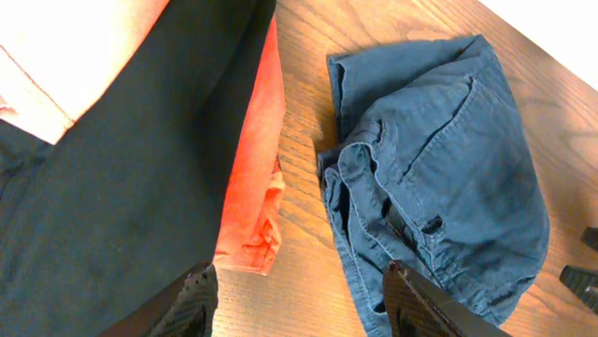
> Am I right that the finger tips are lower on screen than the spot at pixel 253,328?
no
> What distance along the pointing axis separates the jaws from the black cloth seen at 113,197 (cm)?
approximately 10.4 cm
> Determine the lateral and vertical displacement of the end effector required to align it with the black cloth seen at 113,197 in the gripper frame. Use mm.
left: 127 mm, then down: 35 mm
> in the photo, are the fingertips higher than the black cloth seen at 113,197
no
